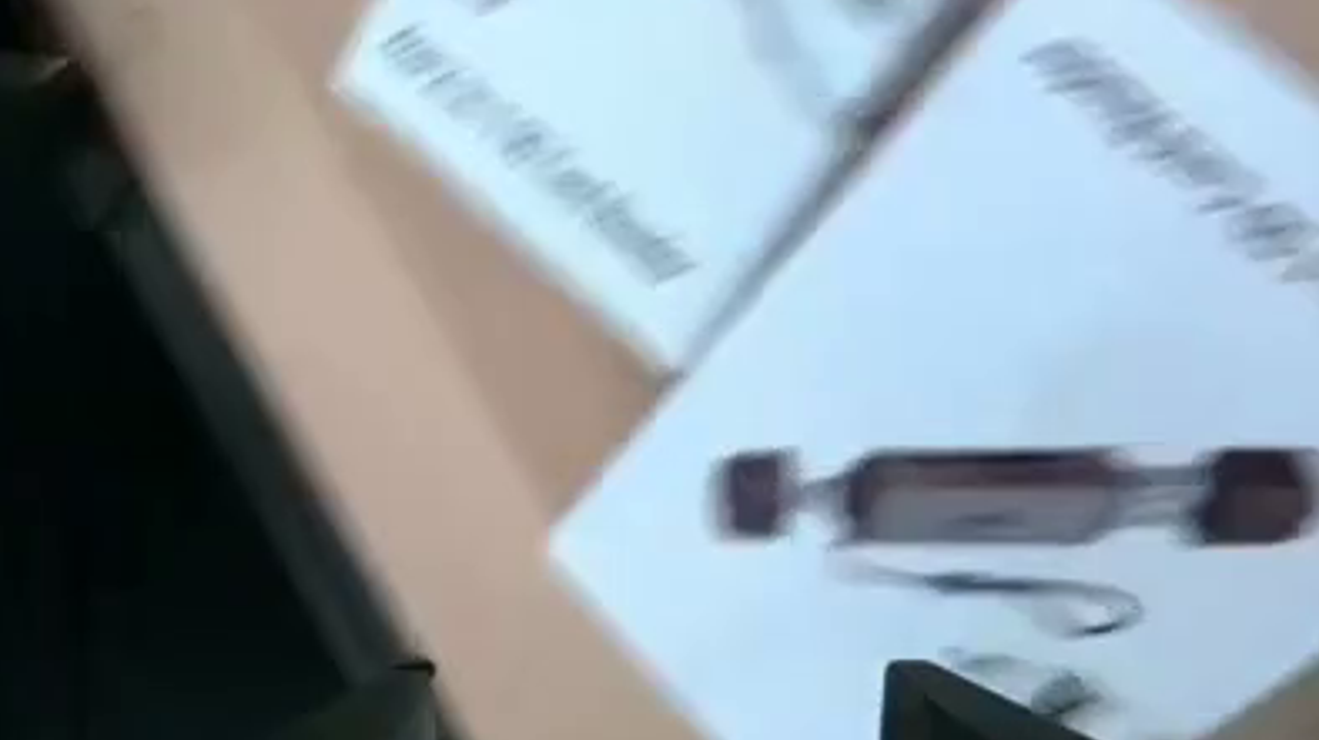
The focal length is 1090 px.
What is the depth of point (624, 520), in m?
0.180
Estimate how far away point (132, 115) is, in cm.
22.8
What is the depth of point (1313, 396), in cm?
12.9
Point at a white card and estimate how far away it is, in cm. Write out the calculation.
Pixel: (1193, 376)
Endpoints: (807, 245), (1300, 667)
Span in pixels = sqrt((1300 - 807)**2 + (667 - 245)**2) = 649 px
Physical span ~ 8.5 cm
Distance = focal length * physical span / span in pixels = 1090 * 8.5 / 649 = 14.3 cm
